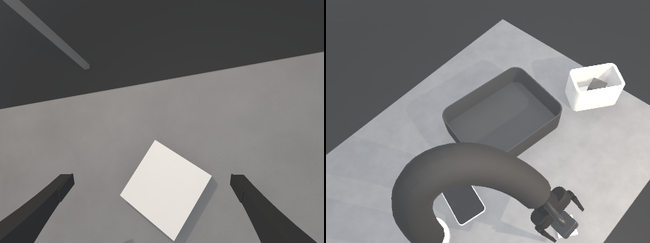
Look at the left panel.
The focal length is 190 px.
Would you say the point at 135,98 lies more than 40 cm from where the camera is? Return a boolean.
false
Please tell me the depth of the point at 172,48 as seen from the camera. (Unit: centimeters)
122.9
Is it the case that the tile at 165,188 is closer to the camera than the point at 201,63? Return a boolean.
true
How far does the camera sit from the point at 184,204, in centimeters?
12.0
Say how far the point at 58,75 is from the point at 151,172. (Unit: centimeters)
157.2
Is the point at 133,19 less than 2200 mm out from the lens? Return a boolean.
true
